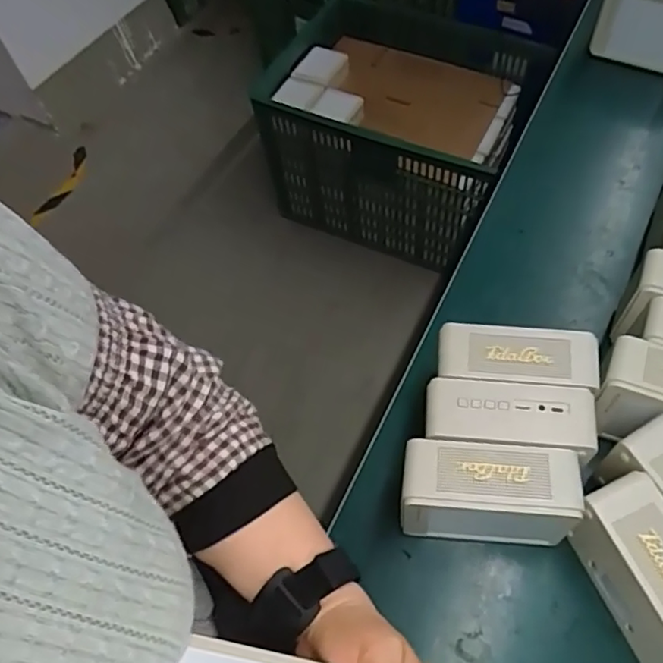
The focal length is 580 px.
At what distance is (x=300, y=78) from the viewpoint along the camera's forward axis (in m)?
1.52

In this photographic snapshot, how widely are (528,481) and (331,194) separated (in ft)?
4.10

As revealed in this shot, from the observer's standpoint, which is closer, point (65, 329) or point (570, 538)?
point (65, 329)

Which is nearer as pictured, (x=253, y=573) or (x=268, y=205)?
(x=253, y=573)

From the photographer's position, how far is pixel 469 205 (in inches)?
54.34

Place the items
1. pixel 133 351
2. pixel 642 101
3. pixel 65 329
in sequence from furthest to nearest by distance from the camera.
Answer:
pixel 642 101
pixel 133 351
pixel 65 329

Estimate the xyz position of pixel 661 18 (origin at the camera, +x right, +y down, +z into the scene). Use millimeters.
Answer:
(459, -435, 774)

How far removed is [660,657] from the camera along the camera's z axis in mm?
425

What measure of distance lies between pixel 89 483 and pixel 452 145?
1487mm

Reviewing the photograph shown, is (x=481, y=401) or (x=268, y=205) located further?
(x=268, y=205)

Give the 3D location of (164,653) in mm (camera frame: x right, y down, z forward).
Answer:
(-71, 140, 257)

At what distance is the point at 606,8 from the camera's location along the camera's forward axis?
78.2cm

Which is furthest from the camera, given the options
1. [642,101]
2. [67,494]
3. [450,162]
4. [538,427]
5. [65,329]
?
[450,162]

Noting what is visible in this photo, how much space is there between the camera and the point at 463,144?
1.53m

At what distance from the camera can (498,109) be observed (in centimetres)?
145.5

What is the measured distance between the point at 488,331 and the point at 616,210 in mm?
316

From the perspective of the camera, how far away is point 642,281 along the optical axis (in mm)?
518

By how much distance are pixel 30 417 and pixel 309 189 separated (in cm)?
147.0

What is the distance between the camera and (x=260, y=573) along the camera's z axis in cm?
34.6

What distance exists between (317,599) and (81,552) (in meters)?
0.15

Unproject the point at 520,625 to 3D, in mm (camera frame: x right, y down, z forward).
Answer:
(160, 248, 475)

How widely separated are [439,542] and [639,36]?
751 millimetres

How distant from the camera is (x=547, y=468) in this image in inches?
17.19
